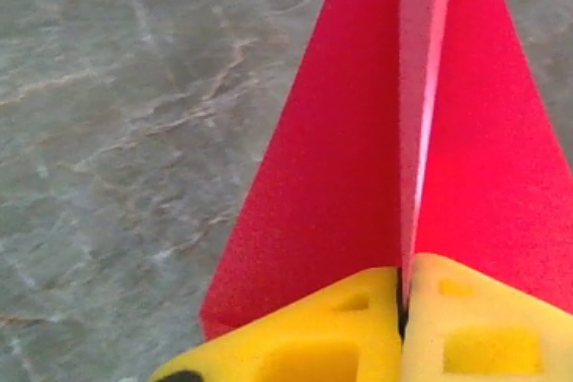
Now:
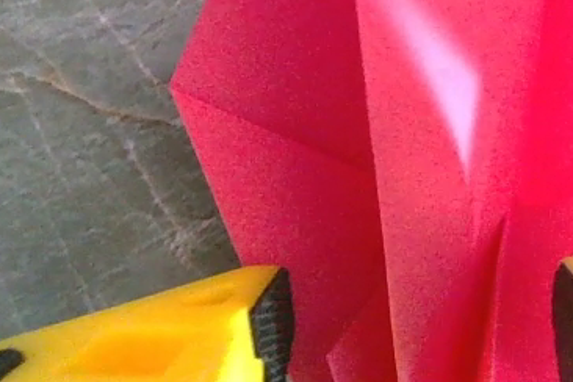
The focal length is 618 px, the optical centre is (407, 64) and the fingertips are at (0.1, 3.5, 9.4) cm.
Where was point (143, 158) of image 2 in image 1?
[25, 351]
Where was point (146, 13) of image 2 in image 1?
[30, 238]
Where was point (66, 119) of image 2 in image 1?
out of view
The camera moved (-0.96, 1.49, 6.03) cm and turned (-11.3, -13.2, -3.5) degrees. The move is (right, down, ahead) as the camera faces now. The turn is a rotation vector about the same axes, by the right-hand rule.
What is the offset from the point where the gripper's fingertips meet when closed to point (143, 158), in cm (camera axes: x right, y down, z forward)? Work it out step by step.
Match in image 1: (25, 351)
Lens distortion: small
With the camera's turn undone = (25, 351) rotated by (11.3, 13.2, 3.5) degrees = (206, 177)
Shift in x = 206 - 143 = 63 px
Pixels from centre = 206 - 407 = -201 px
Depth = (focal length × move right - pixels from centre × move ahead) / shift = (618 × (-0.96) - (-201) × 6.03) / 63 = (-593.28 - (-1212.03)) / 63 = 618.75 / 63 = 9.8 cm
Right of the camera = (x - centre x) × depth / focal length = (143 - 407) × 9.8 / 618 = -4.2 cm
Down from the camera = (y - centre y) × depth / focal length = (158 - 64) × 9.8 / 618 = 1.5 cm
Offset = (right, down, depth) - fingertips = (-4.2, 1.5, 9.8) - (0.1, 3.5, 9.4) = (-4.3, -2.0, 0.4) cm
Is that point where the fingertips would close? maybe
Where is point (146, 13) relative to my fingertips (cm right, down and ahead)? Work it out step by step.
Match in image 1: (30, 238)
Lens distortion: small
With the camera's turn undone = (30, 238) rotated by (11.3, 13.2, 3.5) degrees = (207, 85)
Shift in y = 85 - 13 = 72 px
Pixels from centre = 85 - 64 = 21 px
Depth = (focal length × move down - pixels from centre × move ahead) / shift = (618 × 1.49 - 21 × 6.03) / 72 = (920.82 - 126.63) / 72 = 794.19 / 72 = 11.0 cm
Right of the camera = (x - centre x) × depth / focal length = (146 - 407) × 11.0 / 618 = -4.6 cm
Down from the camera = (y - centre y) × depth / focal length = (13 - 64) × 11.0 / 618 = -0.9 cm
Offset = (right, down, depth) - fingertips = (-4.6, -0.9, 11.0) - (0.1, 3.5, 9.4) = (-4.7, -4.4, 1.6) cm
Is that point where the fingertips would close? no
